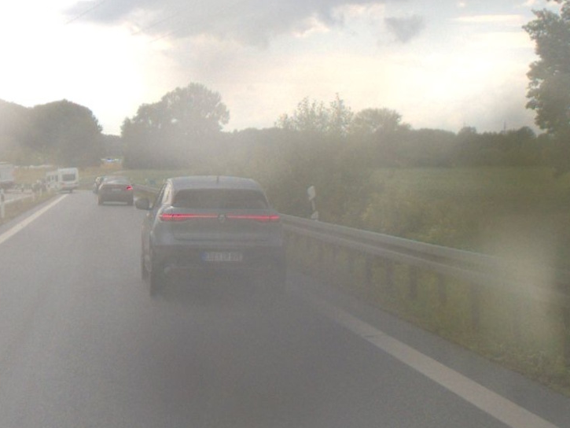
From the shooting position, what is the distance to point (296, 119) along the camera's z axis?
39.6 meters

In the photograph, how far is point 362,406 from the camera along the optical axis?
8.79 m

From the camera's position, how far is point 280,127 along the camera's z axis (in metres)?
39.5

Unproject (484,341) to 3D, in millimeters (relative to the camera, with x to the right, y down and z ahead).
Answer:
(1899, 1163, 12512)

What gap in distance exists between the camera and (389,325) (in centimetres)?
1380

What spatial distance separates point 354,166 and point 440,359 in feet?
95.0

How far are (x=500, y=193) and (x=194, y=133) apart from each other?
11.9 meters

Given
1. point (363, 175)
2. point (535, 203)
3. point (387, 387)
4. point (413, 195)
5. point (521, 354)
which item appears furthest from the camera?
point (363, 175)

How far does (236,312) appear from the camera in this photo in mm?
15165

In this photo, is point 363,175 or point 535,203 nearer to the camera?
point 535,203

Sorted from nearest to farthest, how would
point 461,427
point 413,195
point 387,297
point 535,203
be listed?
point 461,427 → point 387,297 → point 535,203 → point 413,195

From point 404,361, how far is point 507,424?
2.73 metres

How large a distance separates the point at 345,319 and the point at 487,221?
11889 millimetres

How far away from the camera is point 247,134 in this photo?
15.3 meters

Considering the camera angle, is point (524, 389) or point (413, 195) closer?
point (524, 389)

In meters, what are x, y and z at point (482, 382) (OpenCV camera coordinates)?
(1.47, 1.21, 9.82)

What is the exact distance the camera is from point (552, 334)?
1268 cm

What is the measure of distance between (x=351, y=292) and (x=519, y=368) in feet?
22.3

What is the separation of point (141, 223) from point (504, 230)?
37.9ft

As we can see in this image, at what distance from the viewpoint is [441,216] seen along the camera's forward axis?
29.3 meters

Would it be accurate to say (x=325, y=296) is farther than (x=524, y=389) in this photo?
Yes

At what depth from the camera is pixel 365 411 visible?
8568 millimetres

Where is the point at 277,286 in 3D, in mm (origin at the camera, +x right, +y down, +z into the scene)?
(-104, 824, 15296)
